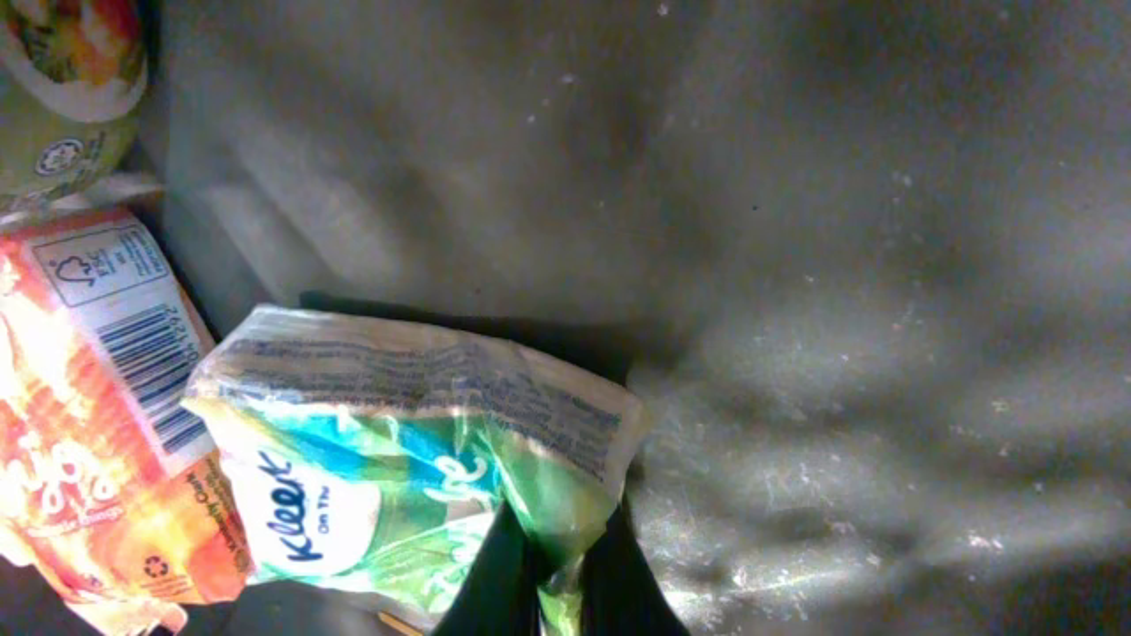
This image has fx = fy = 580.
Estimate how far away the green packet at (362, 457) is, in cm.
9.0
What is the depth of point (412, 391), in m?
0.088
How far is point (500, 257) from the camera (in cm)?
9.2
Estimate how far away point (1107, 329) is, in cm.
7.4
